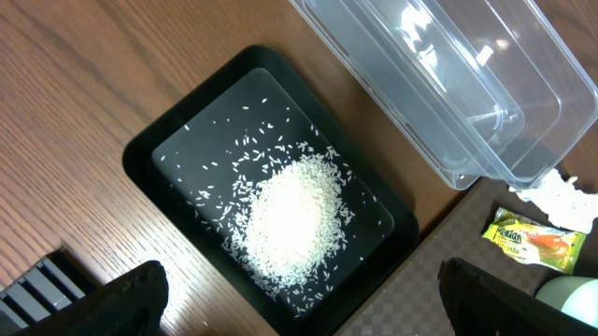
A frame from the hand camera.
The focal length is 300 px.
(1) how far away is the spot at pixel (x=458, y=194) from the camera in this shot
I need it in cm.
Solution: 37.6
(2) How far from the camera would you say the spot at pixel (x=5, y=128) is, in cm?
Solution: 30.3
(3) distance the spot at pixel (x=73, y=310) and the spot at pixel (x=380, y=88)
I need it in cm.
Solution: 34.6
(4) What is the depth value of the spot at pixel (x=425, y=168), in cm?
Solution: 37.0
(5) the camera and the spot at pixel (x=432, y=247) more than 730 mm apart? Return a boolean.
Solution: false
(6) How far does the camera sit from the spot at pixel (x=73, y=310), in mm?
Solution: 62
